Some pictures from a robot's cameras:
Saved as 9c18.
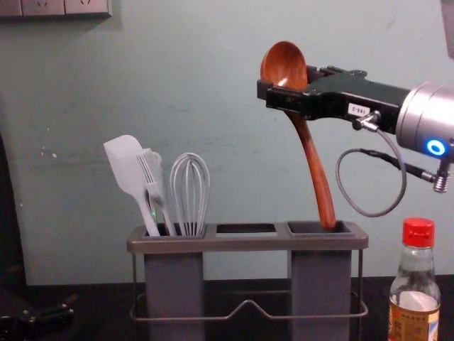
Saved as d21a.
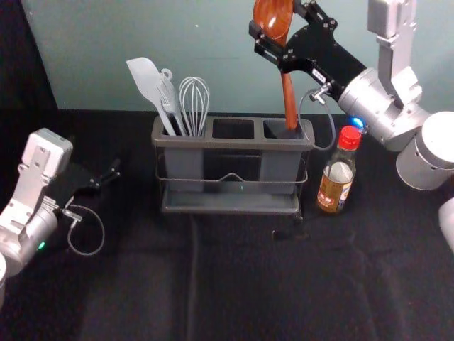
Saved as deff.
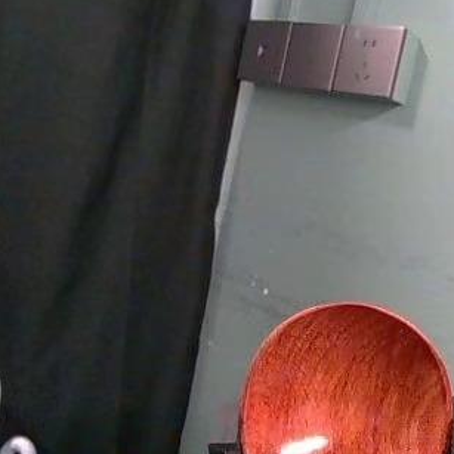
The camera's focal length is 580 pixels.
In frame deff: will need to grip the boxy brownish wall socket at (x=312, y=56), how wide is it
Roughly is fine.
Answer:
about 86 millimetres
